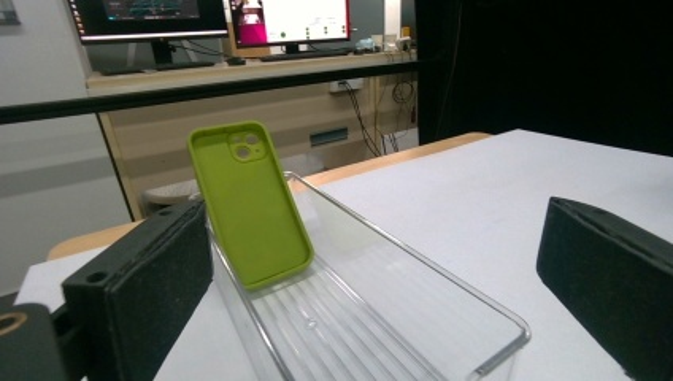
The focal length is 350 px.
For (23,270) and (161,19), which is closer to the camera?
(23,270)

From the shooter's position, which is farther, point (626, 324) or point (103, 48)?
point (103, 48)

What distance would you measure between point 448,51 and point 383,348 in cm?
152.1

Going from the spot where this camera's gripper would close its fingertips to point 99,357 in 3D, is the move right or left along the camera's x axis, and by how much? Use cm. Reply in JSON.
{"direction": "left", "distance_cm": 4.9}

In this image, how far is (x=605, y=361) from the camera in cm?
21.1

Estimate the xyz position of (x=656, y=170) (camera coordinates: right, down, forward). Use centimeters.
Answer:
(44.2, -2.7, 47.3)

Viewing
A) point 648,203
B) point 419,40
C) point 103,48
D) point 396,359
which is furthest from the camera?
point 103,48

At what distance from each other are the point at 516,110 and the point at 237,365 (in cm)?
167.2

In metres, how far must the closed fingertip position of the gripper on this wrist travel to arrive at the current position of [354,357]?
0.15

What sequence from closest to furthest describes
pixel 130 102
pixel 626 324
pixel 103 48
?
1. pixel 626 324
2. pixel 130 102
3. pixel 103 48

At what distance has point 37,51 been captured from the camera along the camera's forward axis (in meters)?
1.04

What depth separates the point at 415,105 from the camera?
1.95 m

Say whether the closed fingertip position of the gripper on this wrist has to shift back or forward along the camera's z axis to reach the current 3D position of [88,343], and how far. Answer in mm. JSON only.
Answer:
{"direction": "back", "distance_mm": 57}

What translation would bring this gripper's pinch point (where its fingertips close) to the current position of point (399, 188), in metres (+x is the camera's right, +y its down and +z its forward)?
(0.075, -0.010, 0.361)

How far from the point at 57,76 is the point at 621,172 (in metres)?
1.46

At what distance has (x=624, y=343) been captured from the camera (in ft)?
0.22

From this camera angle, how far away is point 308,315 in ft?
0.86

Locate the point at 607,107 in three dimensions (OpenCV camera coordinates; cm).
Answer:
(94.0, -29.0, 119.0)

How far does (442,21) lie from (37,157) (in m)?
1.61

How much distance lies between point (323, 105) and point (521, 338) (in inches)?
62.55

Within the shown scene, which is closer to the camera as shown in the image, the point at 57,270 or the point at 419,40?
the point at 57,270

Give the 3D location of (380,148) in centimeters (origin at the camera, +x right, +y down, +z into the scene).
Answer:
(23.8, -23.3, 192.3)

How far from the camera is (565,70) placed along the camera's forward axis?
4.276 feet

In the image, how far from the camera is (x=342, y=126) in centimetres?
174.8

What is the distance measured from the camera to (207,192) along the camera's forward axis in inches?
11.87

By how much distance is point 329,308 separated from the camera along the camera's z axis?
266 mm

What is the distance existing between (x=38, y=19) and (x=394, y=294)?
135.0 cm
